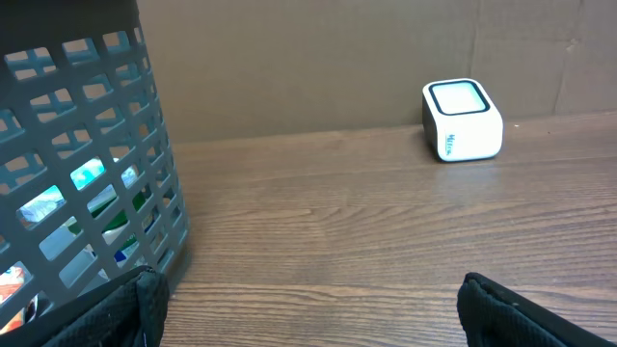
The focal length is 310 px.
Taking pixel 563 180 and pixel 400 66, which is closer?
pixel 563 180

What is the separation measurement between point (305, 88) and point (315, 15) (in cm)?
13.0

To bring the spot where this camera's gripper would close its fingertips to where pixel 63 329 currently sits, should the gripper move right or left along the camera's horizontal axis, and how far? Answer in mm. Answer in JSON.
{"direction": "left", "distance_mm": 46}

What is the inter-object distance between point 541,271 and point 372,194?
199 millimetres

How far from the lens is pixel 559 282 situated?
26.9 cm

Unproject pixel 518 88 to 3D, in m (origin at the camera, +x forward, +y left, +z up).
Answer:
(0.540, -0.363, 0.150)

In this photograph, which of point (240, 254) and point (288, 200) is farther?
point (288, 200)

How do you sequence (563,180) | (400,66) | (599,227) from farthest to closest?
(400,66) → (563,180) → (599,227)

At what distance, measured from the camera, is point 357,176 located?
466 mm

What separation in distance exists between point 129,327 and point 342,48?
55.7cm

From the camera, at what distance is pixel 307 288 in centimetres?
30.5

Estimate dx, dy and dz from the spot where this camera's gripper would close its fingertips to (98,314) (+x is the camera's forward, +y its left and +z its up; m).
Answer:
(-0.026, 0.046, 0.002)

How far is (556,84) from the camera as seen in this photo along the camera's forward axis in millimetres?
526

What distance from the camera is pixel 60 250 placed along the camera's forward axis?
0.186m

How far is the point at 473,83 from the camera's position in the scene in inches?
19.26

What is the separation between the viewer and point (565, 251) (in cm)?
29.6

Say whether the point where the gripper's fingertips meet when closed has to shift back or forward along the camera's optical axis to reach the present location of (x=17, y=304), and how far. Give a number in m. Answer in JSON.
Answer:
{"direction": "forward", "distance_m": 0.064}

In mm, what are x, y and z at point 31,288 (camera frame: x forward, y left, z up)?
(166, 149, -61)

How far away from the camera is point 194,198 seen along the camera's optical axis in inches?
19.02

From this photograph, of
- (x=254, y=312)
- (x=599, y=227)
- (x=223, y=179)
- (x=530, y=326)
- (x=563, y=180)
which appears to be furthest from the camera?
(x=223, y=179)

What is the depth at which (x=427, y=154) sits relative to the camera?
0.491 metres

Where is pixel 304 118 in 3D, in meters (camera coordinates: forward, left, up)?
(0.645, 0.012, 0.116)

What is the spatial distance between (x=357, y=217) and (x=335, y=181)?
9.1 cm

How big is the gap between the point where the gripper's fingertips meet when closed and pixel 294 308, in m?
0.213

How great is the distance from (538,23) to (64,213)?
2.112ft

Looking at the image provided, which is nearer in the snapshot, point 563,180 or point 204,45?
point 563,180

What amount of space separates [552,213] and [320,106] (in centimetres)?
41.7
